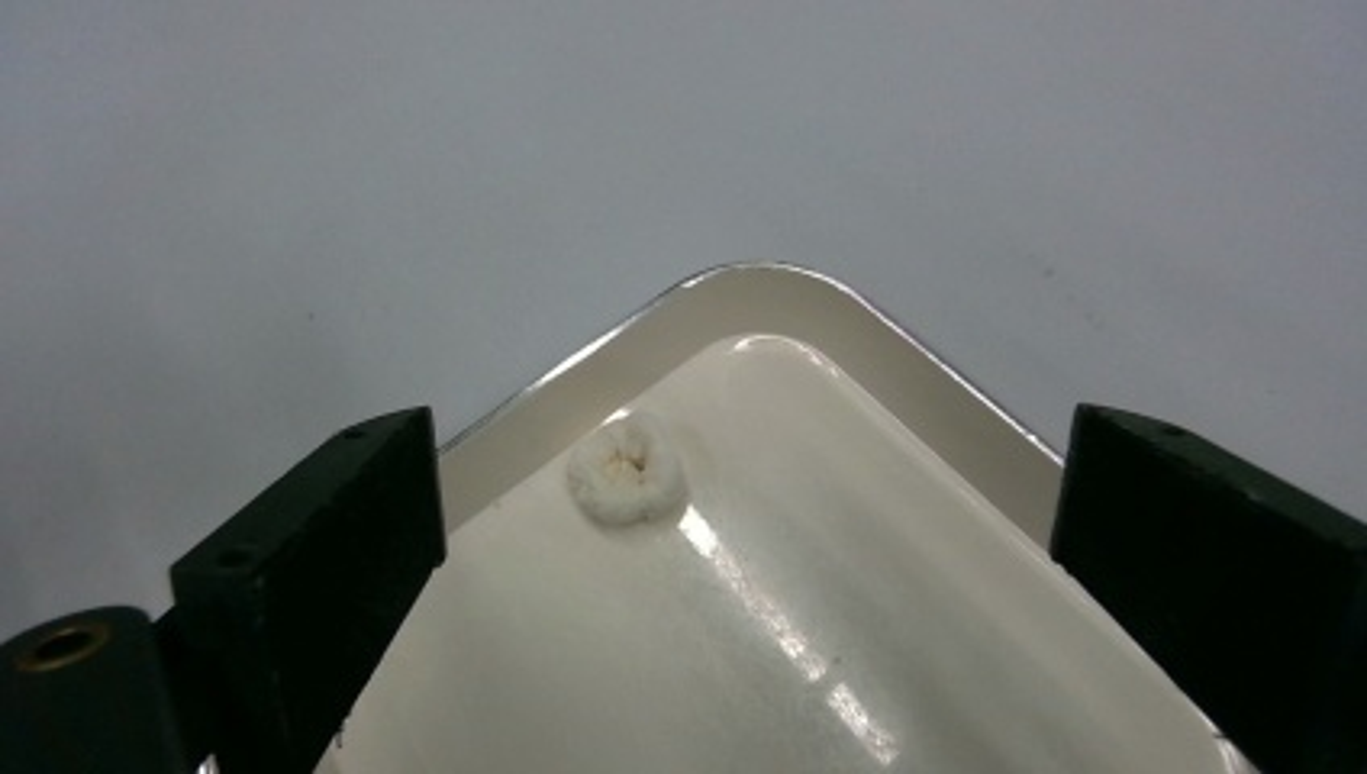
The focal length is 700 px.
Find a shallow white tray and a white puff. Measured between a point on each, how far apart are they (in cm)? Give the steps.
Shallow white tray: pixel (836, 624), depth: about 13.4 cm
White puff: pixel (623, 472), depth: about 14.4 cm
Gap in the image plane: about 5.0 cm
Depth gap = 14.4 - 13.4 = 1.0 cm
Straight-line distance = sqrt(gap in the image plane^2 + depth gap^2) = sqrt(5.0^2 + 1.0^2) = 5.1 cm
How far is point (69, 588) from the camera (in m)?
0.152
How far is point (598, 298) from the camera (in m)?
0.181
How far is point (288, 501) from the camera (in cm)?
6.8
